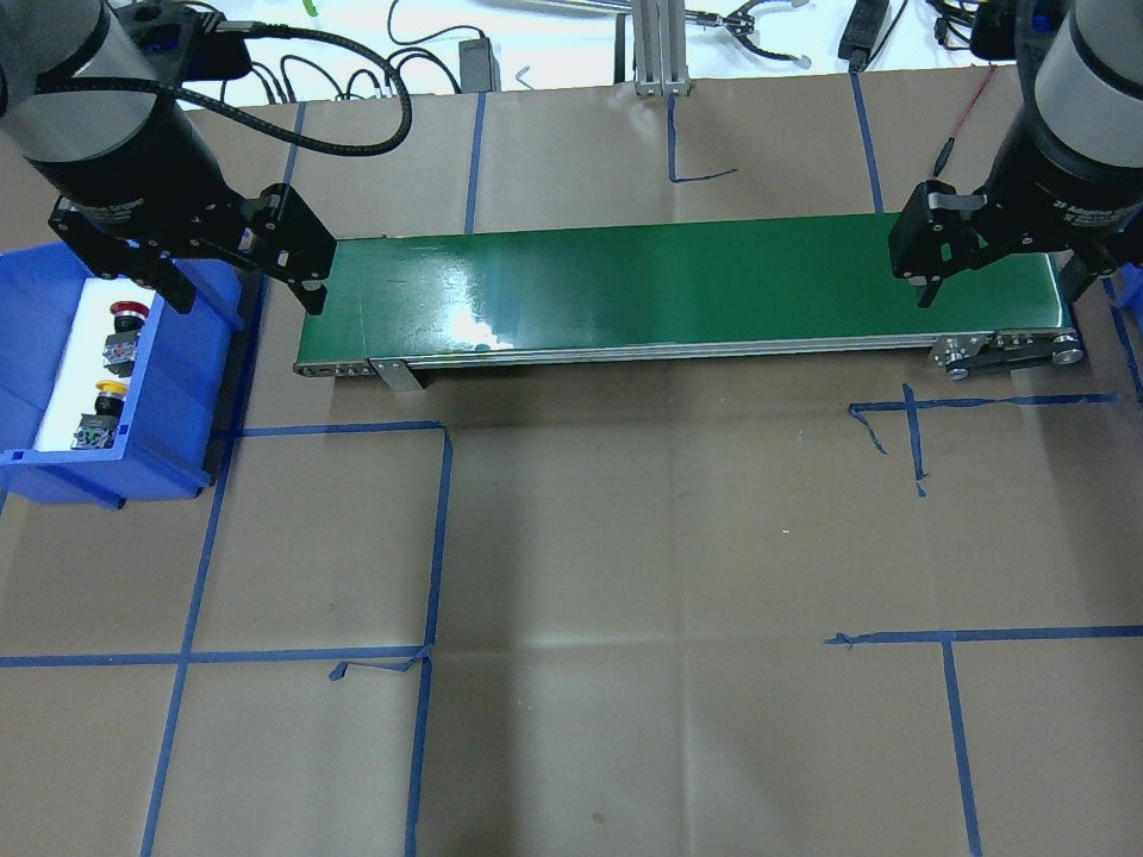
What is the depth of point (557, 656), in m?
0.792
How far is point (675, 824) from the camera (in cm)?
72.1
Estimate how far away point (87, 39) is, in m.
0.367
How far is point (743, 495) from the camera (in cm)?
84.2
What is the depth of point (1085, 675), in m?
0.757
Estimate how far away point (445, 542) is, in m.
0.841
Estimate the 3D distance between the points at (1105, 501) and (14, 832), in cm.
106.8
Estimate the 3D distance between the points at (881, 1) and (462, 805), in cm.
118.4
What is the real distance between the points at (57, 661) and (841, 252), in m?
0.882
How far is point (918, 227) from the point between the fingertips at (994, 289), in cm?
11.1
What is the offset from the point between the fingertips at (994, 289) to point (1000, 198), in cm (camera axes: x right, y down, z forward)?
-4.2, -2.8, -11.2
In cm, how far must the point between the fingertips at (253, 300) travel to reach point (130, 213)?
14.0
